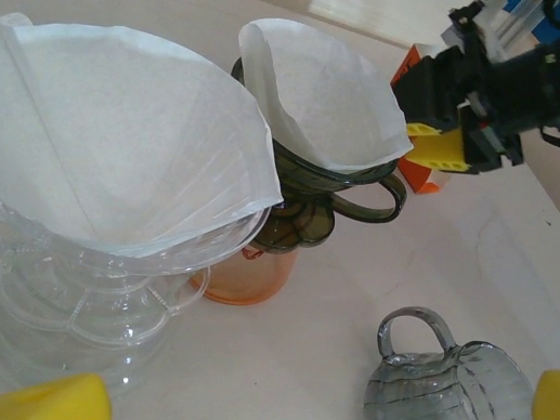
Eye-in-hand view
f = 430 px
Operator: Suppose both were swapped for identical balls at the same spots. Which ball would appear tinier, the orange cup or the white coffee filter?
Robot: the orange cup
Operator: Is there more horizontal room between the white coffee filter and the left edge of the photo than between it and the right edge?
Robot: no
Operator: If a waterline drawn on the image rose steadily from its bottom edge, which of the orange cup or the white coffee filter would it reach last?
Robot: the white coffee filter
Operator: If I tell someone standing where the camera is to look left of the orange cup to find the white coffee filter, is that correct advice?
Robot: yes
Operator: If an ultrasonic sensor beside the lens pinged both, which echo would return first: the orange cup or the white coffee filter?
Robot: the white coffee filter
